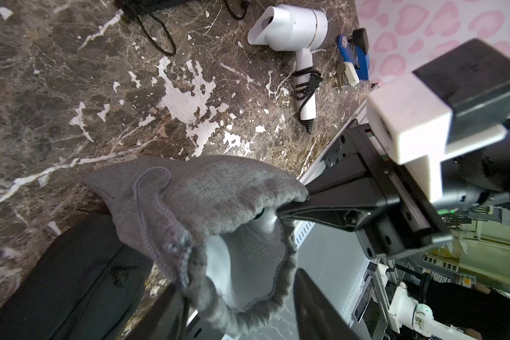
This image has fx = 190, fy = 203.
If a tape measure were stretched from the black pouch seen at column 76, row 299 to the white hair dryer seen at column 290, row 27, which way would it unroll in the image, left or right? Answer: right
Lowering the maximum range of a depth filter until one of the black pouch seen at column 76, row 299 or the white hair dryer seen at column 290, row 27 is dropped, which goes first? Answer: the white hair dryer
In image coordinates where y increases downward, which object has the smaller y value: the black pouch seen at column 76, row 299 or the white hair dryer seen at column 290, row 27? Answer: the white hair dryer
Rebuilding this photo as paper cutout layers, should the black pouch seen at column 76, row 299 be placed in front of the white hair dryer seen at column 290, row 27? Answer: yes
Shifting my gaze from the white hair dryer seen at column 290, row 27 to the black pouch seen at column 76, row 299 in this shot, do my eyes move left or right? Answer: left
